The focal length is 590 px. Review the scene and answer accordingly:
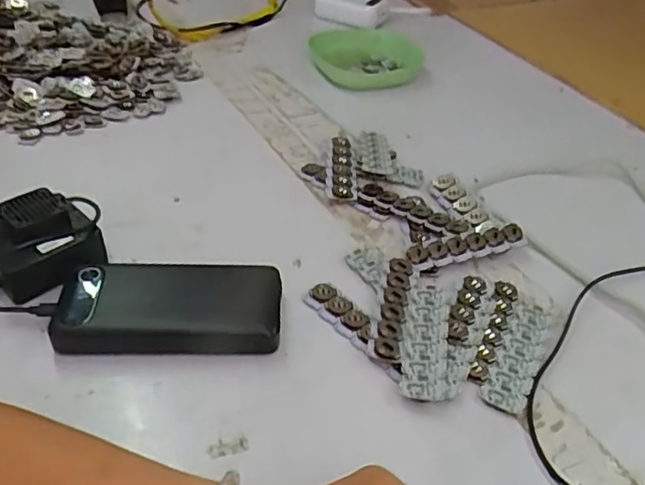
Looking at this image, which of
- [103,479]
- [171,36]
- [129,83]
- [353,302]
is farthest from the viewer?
[171,36]

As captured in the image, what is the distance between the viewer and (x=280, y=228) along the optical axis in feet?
1.730

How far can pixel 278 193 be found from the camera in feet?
1.882

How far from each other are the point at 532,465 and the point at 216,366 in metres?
0.217

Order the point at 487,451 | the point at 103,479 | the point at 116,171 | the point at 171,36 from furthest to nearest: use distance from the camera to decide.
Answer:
the point at 171,36, the point at 116,171, the point at 487,451, the point at 103,479

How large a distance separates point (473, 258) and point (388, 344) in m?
0.132

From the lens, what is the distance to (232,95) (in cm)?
74.6

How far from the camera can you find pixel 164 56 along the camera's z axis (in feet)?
2.530

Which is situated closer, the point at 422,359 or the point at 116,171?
the point at 422,359

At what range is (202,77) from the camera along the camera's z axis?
2.488 ft

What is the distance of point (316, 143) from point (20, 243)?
1.070 feet

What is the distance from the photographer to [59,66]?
2.250 feet

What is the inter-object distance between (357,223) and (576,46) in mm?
923

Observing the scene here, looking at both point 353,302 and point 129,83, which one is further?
point 129,83

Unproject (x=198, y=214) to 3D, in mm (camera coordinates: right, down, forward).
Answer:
(-113, -25, 538)

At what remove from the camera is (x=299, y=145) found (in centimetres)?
64.6

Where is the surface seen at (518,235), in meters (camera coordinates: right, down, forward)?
(0.174, -0.006, 0.525)

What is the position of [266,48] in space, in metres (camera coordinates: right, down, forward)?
(-0.079, -0.278, 0.850)

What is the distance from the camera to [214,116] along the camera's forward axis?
0.690 metres

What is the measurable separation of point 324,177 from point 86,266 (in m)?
0.240

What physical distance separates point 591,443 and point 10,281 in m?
0.427

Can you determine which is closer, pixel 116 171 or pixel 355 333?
pixel 355 333

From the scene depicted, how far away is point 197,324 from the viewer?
1.349 feet
